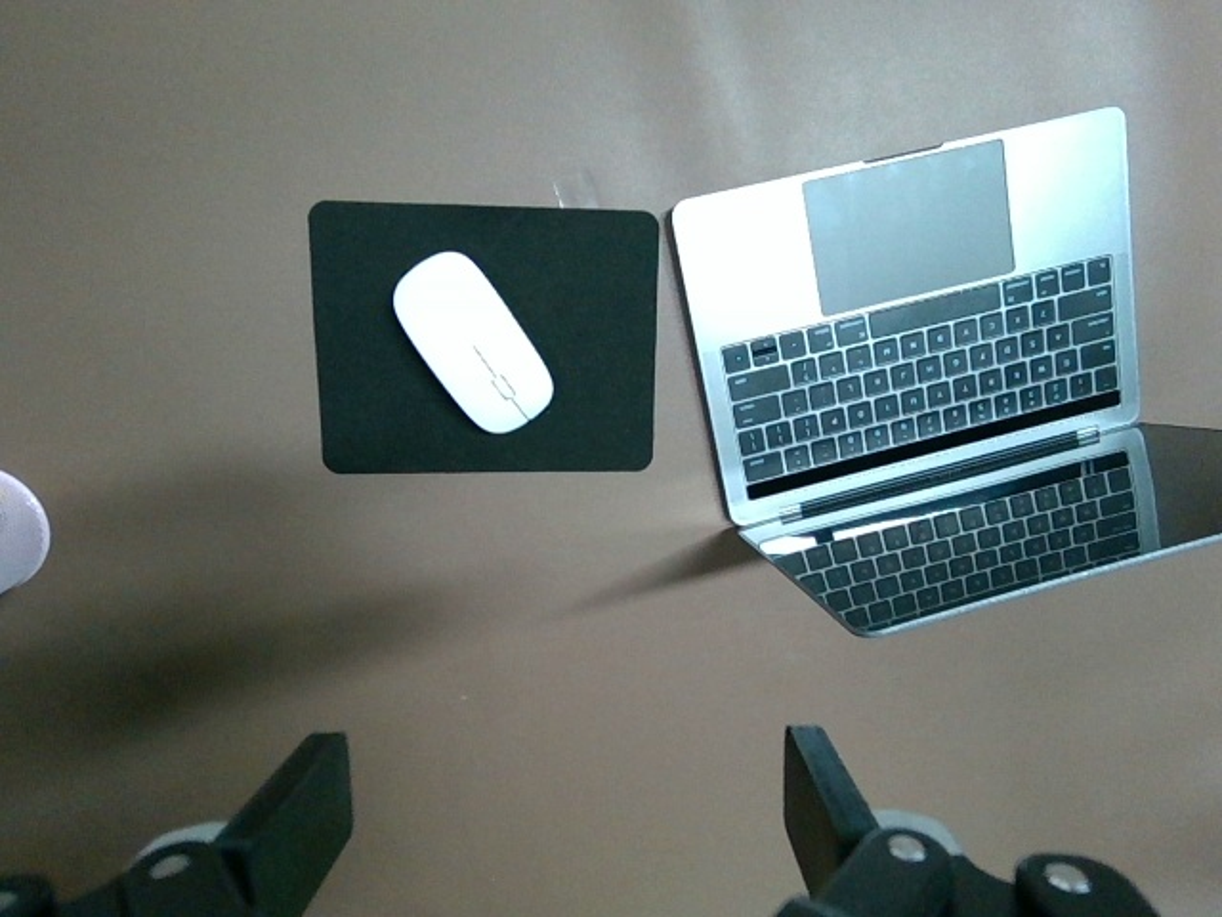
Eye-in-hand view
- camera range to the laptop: 18.9 inches.
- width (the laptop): 11.8 inches.
